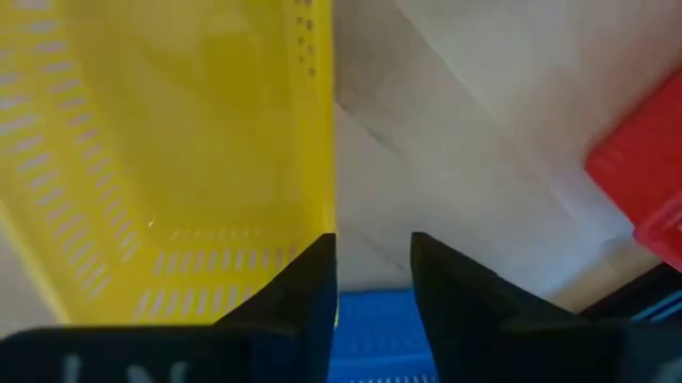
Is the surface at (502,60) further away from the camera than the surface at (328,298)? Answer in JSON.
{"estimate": true}
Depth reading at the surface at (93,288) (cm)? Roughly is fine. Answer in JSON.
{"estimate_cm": 15}
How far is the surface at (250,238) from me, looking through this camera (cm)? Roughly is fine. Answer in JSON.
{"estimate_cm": 19}
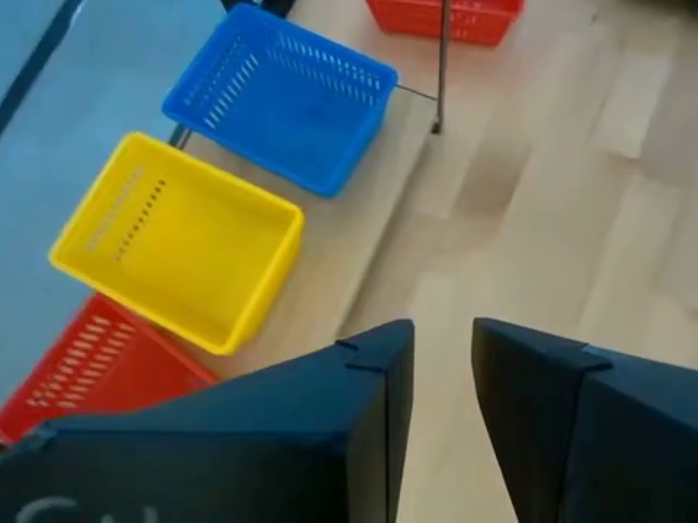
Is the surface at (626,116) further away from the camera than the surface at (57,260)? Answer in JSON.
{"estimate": true}
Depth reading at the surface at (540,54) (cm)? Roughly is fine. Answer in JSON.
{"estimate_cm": 46}
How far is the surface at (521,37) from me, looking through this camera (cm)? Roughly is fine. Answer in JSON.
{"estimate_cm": 47}
